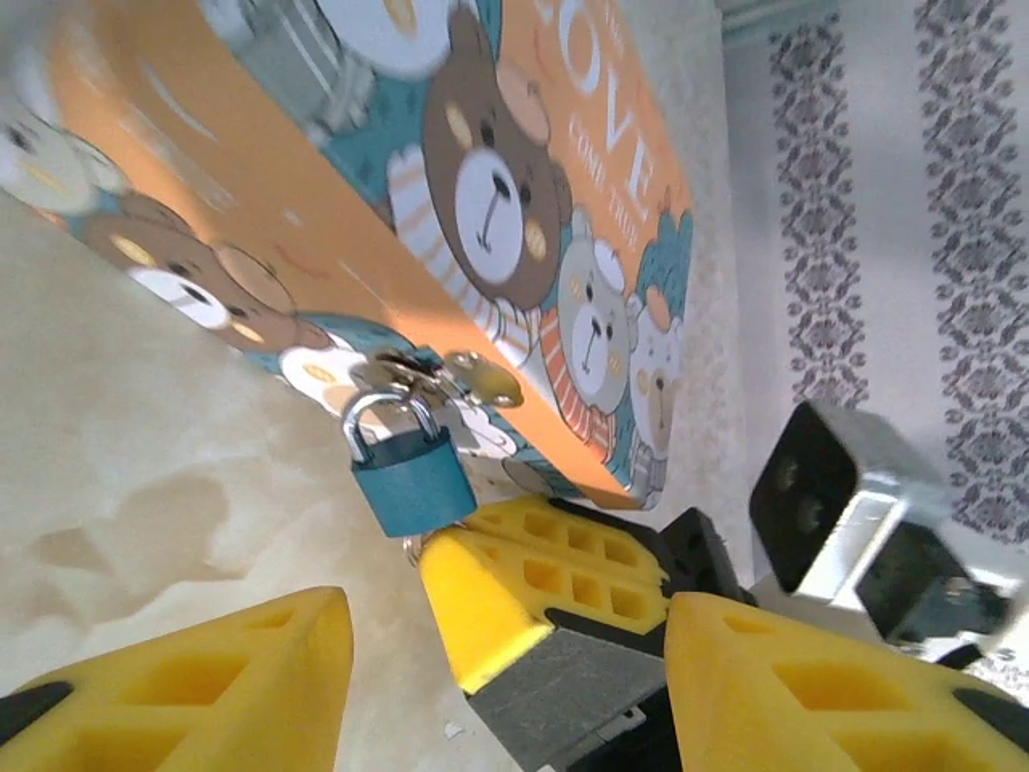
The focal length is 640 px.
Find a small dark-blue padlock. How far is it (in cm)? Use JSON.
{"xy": [412, 481], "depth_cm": 14.8}
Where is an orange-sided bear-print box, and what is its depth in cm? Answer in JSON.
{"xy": [344, 180], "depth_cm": 9.0}
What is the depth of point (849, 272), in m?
0.643
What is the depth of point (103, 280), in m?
0.129
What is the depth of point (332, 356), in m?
0.141
